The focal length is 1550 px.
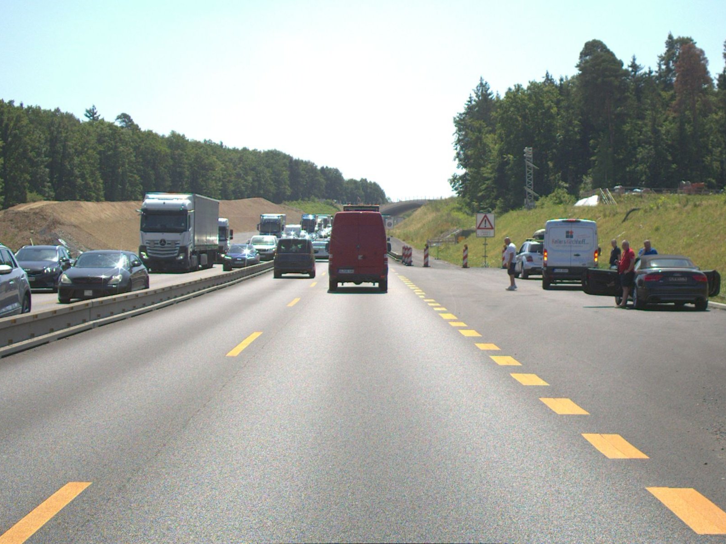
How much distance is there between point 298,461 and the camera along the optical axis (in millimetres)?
11179

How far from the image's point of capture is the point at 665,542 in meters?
8.15

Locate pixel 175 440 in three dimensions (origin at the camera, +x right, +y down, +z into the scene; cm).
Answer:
(-147, 131, 1220)

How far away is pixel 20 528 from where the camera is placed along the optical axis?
835 centimetres

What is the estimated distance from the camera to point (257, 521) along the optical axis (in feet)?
28.7

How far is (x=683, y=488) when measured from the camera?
9.99 meters

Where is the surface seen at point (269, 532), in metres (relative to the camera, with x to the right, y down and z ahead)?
(-0.50, 1.40, 8.38)

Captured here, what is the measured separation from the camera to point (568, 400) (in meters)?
15.6

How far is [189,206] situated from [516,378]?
61.1m

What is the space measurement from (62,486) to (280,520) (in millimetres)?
1979

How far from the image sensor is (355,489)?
9.87 metres

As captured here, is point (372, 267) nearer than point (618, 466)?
No

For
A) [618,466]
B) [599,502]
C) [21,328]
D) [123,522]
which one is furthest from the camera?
[21,328]

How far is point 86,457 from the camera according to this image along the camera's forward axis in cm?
1130

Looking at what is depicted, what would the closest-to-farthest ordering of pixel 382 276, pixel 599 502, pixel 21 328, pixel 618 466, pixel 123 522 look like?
pixel 123 522
pixel 599 502
pixel 618 466
pixel 21 328
pixel 382 276

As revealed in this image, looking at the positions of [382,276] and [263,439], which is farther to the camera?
[382,276]

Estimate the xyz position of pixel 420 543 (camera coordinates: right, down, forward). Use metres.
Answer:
(0.30, 1.40, 8.09)

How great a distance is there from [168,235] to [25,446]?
66.7 meters

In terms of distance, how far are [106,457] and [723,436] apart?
16.6 feet

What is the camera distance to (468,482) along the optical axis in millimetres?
10312

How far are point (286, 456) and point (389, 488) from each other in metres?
1.60

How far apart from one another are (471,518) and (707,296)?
101ft

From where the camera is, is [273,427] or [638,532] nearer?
[638,532]
